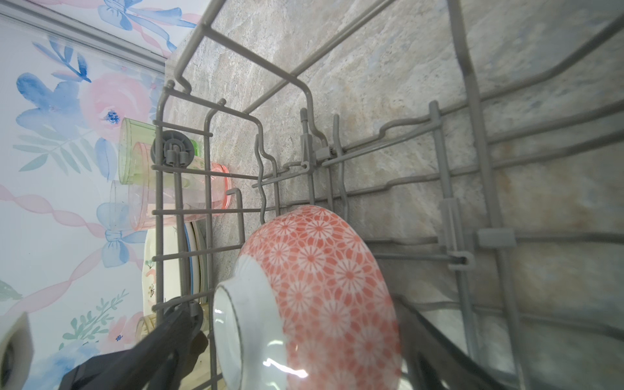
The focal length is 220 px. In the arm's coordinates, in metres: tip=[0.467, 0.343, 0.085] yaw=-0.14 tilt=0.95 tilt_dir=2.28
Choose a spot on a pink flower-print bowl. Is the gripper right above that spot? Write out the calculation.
Pink flower-print bowl: pixel (306, 328)
Where the gripper would land: (292, 320)
Error right in the picture ≈ 0.016 m
Error up in the picture ≈ 0.005 m (measured in the arm's xy plane; from this camera angle, the point appears below the landing spot)
Picture right, in the arm's axes = (cos(yaw), sin(yaw)) = (cos(-0.14), sin(-0.14)) = (0.990, -0.140)
Picture up, in the arm's axes = (-sin(yaw), cos(yaw)) = (0.140, 0.990)
Move = error right · picture right + error up · picture up = 0.016 · (0.990, -0.140) + 0.005 · (0.140, 0.990) = (0.017, 0.003) m
Target = tip + move = (0.467, 0.343) + (0.017, 0.003) = (0.484, 0.346) m
Distance to move = √(0.017² + 0.003²) = 0.017 m
Lined up (within 0.02 m)? 0.017 < 0.02, so yes
